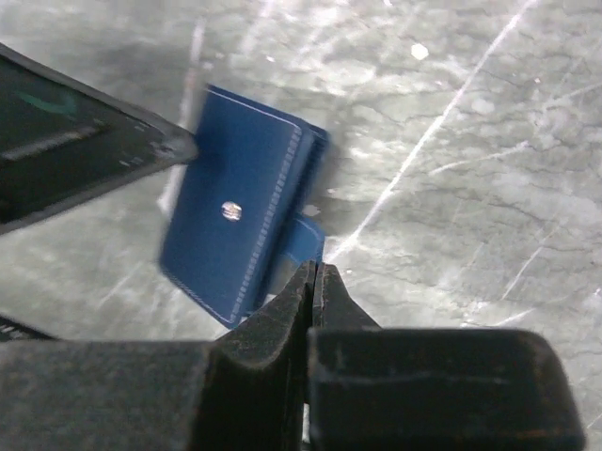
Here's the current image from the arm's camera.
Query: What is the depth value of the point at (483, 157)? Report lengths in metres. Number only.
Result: 0.187
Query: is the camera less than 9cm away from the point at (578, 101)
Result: No.
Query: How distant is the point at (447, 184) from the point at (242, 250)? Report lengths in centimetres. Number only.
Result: 10.4
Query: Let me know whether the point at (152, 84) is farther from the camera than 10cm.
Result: Yes.
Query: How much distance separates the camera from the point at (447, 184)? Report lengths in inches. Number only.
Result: 7.6
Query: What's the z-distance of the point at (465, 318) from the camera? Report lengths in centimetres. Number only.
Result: 20.1
